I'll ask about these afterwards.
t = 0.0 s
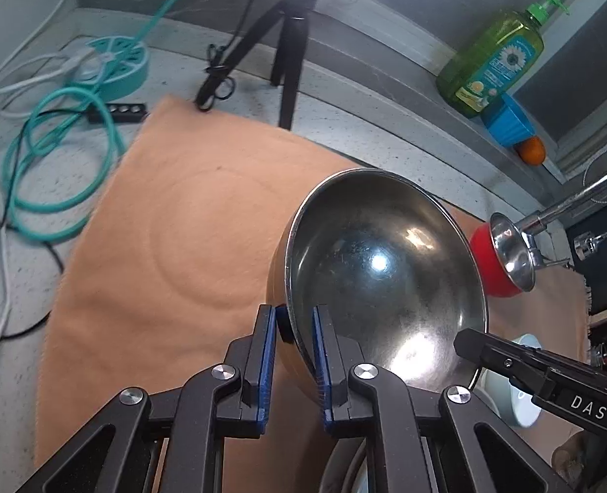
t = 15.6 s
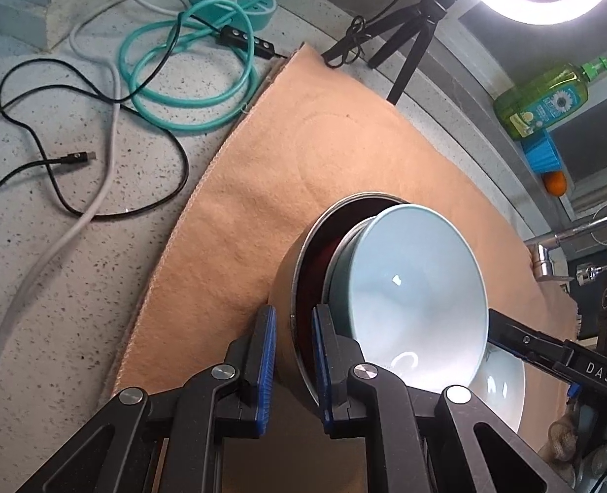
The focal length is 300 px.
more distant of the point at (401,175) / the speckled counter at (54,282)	point at (401,175)
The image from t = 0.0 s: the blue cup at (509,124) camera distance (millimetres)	413
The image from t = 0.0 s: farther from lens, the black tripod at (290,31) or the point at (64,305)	black tripod at (290,31)
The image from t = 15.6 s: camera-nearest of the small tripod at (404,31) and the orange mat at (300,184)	orange mat
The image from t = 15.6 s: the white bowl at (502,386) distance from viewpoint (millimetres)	258
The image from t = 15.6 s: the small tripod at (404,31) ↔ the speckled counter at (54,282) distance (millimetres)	449
